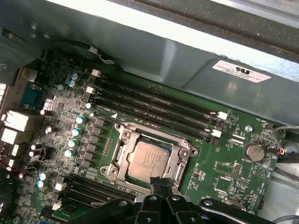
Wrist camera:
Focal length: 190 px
Q1. Is the surface at (209,63) more than 200 mm from where the picture was taken? Return JSON.
A1. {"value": false}

Q2. From the camera, how far is the cpu cover near (179,163) in mm? Return JSON.
A2. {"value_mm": 212}

Q3. How far does the surface at (178,23) lie from the point of view of this shot in mm? Return JSON.
A3. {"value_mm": 70}

Q4. how far the cpu cover near (179,163) from the surface at (230,23)
[mm] Return JSON.
A4. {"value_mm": 170}

